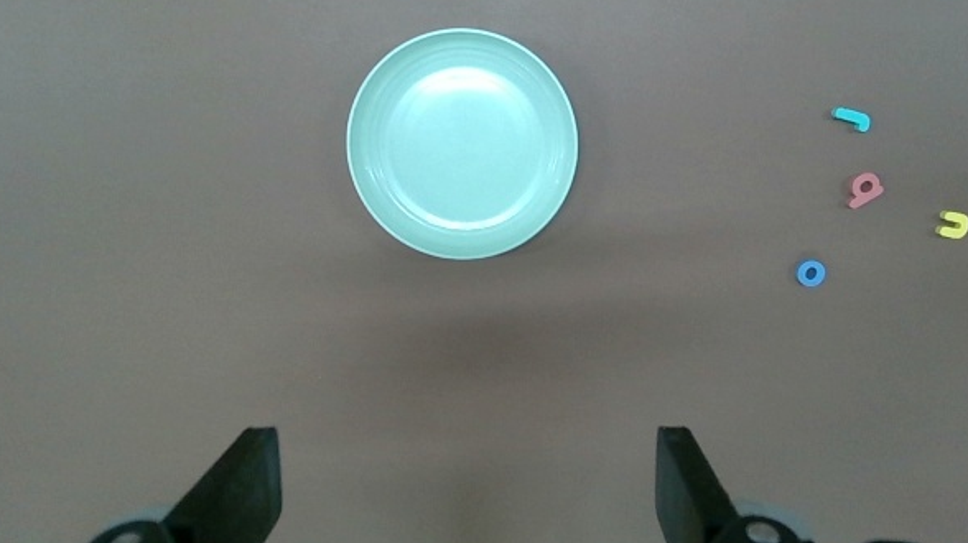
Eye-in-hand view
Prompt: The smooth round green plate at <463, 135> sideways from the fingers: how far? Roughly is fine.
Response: 3 centimetres left, approximately.

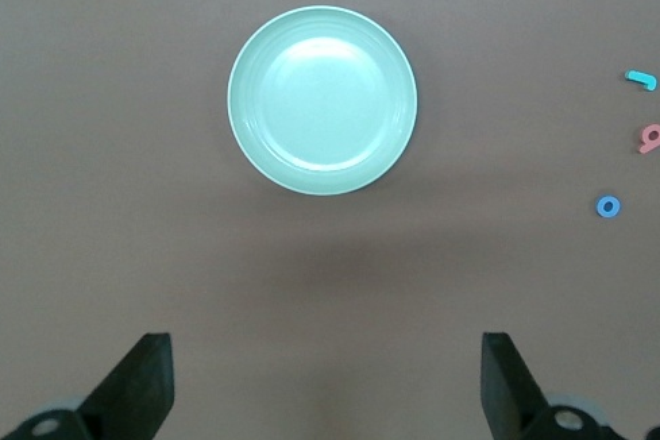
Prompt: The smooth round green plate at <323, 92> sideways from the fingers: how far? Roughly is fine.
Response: 3 centimetres left, approximately.

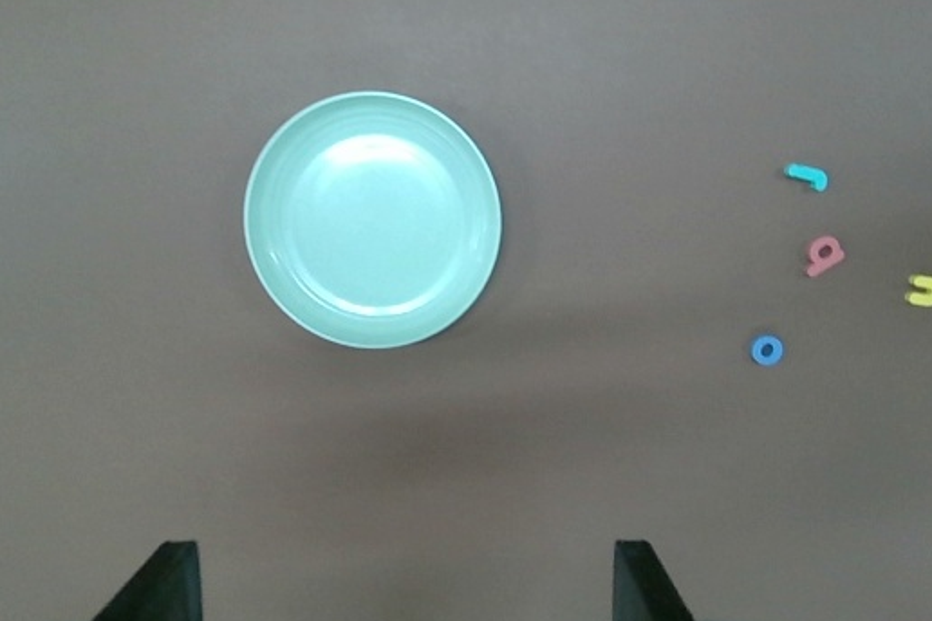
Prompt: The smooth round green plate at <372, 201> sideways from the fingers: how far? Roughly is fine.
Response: 5 centimetres left, approximately.

